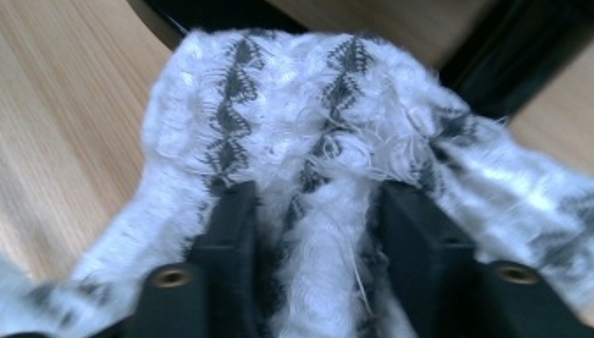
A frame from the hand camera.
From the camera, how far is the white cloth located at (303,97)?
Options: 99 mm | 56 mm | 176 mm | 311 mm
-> 99 mm
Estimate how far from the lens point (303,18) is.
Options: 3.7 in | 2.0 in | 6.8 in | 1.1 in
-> 6.8 in
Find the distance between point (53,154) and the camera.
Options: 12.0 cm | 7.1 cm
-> 12.0 cm
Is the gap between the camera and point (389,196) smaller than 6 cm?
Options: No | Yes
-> No
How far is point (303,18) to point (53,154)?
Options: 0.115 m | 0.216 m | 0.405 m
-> 0.115 m
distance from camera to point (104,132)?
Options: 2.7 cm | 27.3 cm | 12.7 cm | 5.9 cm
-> 12.7 cm
